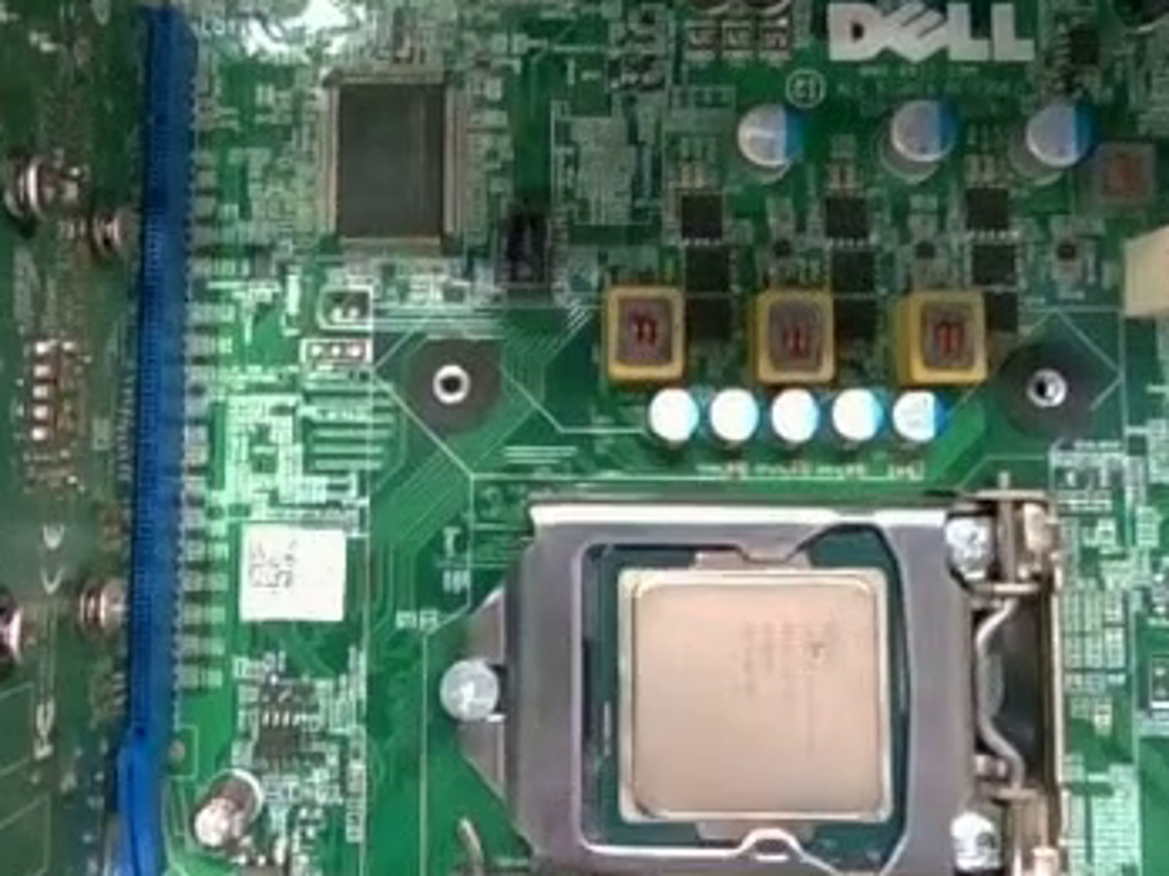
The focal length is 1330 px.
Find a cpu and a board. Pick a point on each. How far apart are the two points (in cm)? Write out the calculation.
Cpu: pixel (760, 689), depth ≈ 15.9 cm
Board: pixel (1113, 632), depth ≈ 16.4 cm
Gap across the image ≈ 4.5 cm
Depth gap = 16.4 - 15.9 = 0.5 cm
Straight-line distance = √(gap across the image² + depth gap²) = √(4.5² + 0.5²) = 4.5 cm
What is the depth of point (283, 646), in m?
0.166
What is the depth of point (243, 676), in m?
0.166
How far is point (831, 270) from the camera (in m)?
0.170
